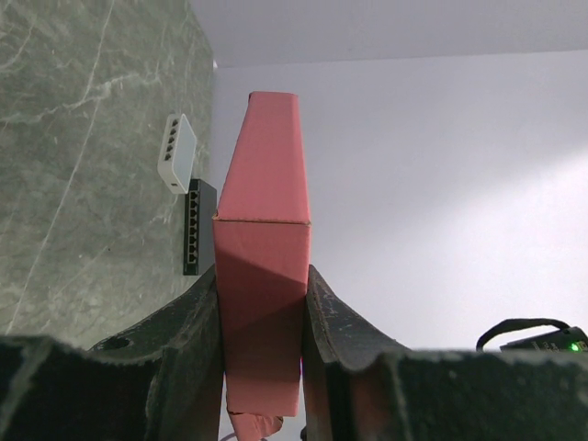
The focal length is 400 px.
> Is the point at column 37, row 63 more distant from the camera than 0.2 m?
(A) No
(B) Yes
(B)
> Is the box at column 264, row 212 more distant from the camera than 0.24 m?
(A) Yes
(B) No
(B)
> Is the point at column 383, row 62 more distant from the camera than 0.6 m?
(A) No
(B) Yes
(B)
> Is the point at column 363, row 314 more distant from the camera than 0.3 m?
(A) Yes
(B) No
(A)
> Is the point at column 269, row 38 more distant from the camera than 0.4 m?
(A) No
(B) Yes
(B)
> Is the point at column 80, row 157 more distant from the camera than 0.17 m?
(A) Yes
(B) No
(A)
